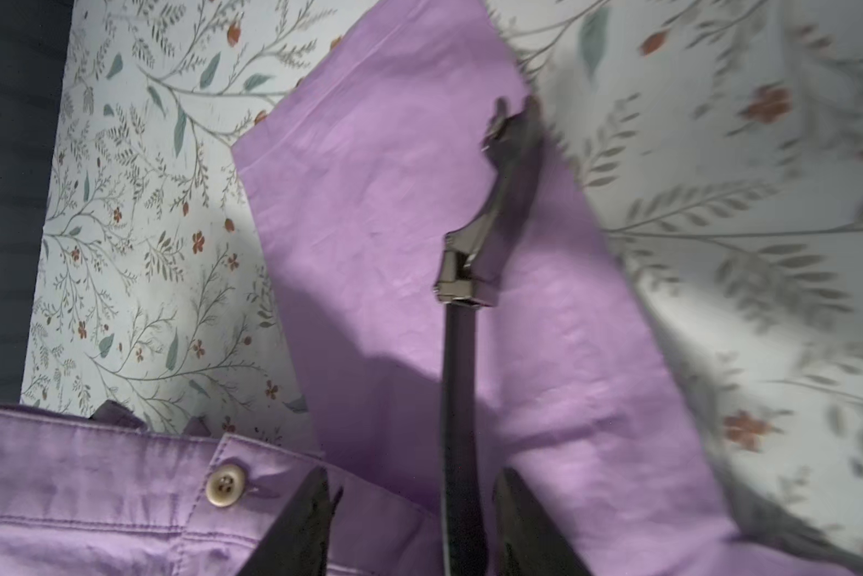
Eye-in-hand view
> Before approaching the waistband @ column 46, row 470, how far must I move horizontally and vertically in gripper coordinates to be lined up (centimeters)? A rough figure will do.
The sideways and vertical offset from the gripper's axis to the waistband @ column 46, row 470 is 17 cm to the left and 6 cm down.
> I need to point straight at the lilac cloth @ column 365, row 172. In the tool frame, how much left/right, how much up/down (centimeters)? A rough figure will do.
Move the gripper 3 cm to the left and 4 cm up.
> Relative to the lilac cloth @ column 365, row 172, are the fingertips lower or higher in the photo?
In the photo, the fingertips appear lower than the lilac cloth @ column 365, row 172.
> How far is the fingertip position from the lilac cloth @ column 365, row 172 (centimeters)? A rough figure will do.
Roughly 16 cm.
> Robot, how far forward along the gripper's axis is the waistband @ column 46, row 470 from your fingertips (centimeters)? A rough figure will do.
I'd say 5 cm.
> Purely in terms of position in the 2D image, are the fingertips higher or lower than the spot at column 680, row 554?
The fingertips are higher in the 2D image.
